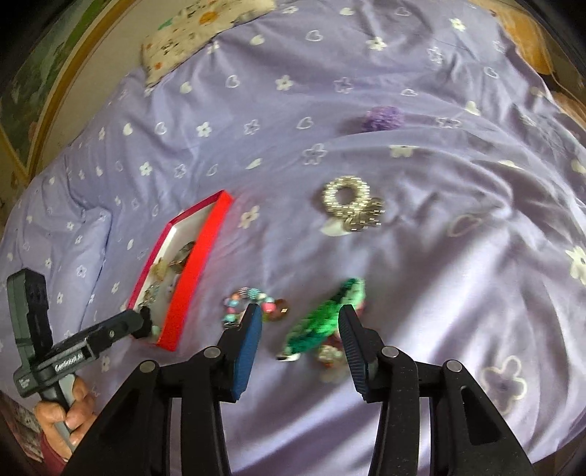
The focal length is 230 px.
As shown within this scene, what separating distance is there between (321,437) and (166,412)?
0.372 feet

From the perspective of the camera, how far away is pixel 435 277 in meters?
0.140

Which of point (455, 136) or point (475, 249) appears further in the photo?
point (455, 136)

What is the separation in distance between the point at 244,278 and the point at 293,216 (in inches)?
3.89

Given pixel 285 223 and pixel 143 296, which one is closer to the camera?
pixel 285 223

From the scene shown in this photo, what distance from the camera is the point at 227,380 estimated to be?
0.068 meters

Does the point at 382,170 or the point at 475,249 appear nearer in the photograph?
the point at 475,249

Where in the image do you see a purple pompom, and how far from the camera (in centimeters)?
(381, 118), 29.7 centimeters

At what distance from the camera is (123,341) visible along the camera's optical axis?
12.77 inches

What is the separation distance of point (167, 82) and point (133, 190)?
37.0 cm

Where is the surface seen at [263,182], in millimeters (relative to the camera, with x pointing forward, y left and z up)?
(369, 59, 117)

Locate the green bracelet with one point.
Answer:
(326, 315)

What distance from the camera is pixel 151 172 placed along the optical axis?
0.562 m

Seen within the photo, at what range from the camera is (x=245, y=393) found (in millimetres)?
162

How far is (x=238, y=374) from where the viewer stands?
0.071 m

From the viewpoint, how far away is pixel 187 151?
20.91 inches

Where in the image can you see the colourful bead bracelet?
[252, 293]

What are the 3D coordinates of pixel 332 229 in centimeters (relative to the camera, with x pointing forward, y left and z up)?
(24.8, -3.8, 2.5)

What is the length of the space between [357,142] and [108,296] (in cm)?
72.7

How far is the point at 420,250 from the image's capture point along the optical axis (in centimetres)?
17.7

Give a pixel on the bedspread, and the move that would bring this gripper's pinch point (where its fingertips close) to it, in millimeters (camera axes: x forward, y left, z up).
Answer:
(458,278), offset (3, -115, 17)
